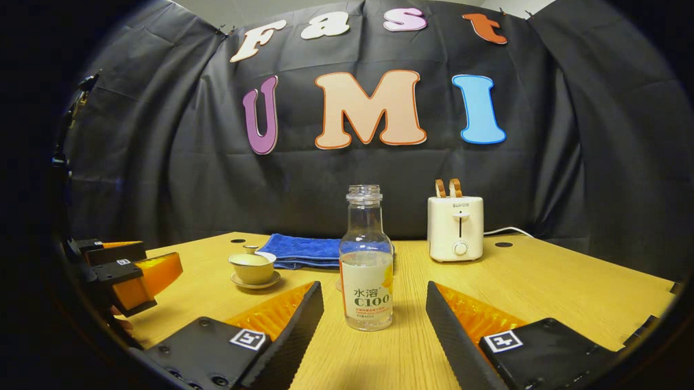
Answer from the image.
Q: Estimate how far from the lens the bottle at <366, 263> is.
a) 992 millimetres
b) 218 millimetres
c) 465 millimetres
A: b) 218 millimetres
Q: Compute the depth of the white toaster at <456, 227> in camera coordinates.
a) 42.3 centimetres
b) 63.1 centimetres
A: a) 42.3 centimetres
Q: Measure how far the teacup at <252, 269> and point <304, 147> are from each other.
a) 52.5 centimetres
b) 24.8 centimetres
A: a) 52.5 centimetres
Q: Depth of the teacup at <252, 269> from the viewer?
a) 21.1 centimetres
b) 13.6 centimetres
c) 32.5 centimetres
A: c) 32.5 centimetres
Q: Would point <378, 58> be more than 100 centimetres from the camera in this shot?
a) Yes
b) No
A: b) No
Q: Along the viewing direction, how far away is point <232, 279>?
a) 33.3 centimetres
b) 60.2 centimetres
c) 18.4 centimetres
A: a) 33.3 centimetres
